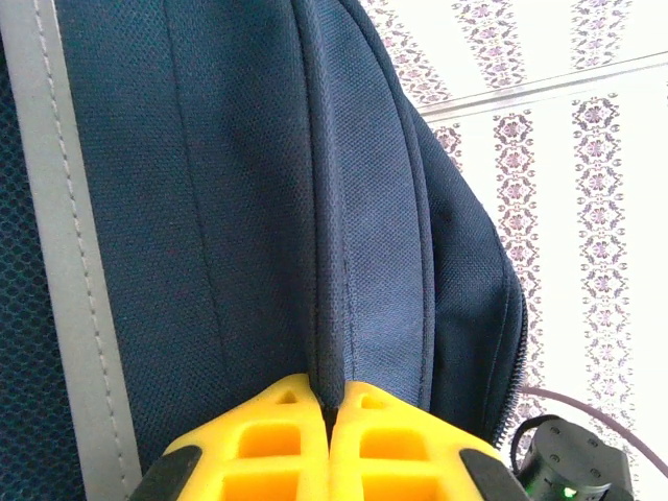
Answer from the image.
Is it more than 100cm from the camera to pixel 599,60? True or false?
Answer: false
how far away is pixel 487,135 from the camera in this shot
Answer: 81.2cm
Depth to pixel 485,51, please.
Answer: 63.1cm
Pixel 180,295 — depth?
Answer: 9.0cm
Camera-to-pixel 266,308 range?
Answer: 9.4cm
